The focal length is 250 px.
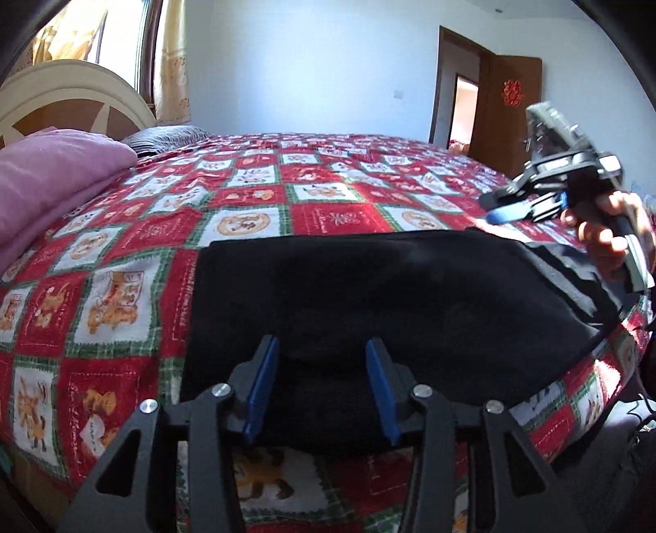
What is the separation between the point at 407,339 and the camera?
0.417 feet

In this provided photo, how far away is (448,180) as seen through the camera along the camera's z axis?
51.4cm

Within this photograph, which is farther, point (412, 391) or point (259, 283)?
point (259, 283)

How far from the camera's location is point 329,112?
1.960 metres

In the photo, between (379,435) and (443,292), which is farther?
(443,292)

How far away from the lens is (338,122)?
80.25 inches

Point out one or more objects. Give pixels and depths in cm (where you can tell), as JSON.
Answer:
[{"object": "cream headboard", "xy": [69, 94]}, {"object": "brown door", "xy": [508, 107]}, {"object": "striped pillow", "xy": [164, 137], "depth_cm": 82.0}, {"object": "folded pink quilt", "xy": [53, 172]}]

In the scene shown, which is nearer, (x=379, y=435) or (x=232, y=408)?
(x=232, y=408)

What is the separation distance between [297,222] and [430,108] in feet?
9.115

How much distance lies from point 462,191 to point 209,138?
1214 mm

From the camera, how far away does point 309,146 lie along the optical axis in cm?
65.0

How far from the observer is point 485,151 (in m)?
2.257

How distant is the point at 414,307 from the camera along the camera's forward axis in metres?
0.142

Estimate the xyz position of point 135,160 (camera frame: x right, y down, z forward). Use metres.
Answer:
(-0.534, -0.345, 0.516)

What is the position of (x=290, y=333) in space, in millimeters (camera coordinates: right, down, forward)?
(-15, 26, 121)

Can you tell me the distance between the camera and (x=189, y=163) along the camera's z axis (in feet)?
1.656

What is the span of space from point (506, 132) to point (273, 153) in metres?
2.860

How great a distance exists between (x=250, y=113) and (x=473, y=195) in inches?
84.25
